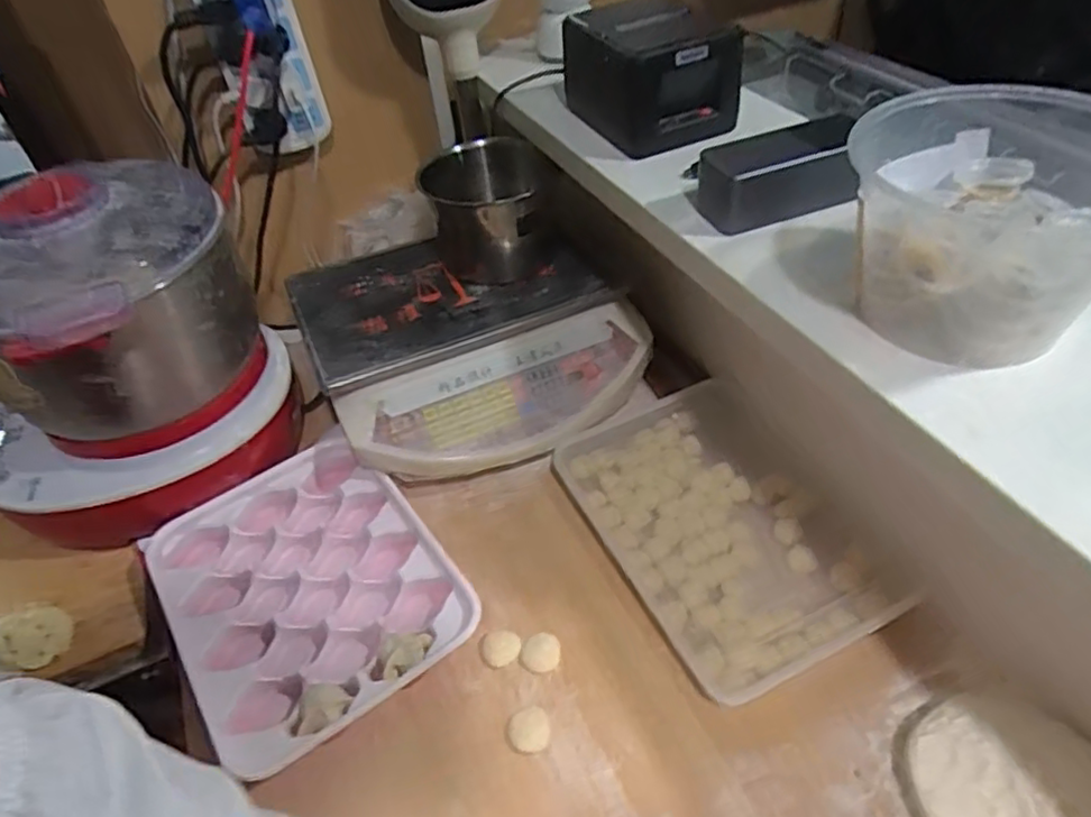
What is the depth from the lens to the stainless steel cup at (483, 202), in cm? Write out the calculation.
Opposite edges: (487, 137), (487, 285)
Physical size parallel to the image plane ≈ 16.4 cm
Size in pixels = 285 − 137 = 148 px
Focal length ≈ 710 px
Depth = focal length × physical size ÷ size in pixels = 710 × 16.4 ÷ 148 = 78.7 cm
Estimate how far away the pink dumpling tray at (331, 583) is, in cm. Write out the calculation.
Opposite edges: (210, 742), (463, 574)
Physical size parallel to the image plane ≈ 27.0 cm
Size in pixels = √((463 − 210)² + (742 − 574)²) = 304 px
Depth = focal length × physical size ÷ size in pixels = 710 × 27.0 ÷ 304 = 63.1 cm
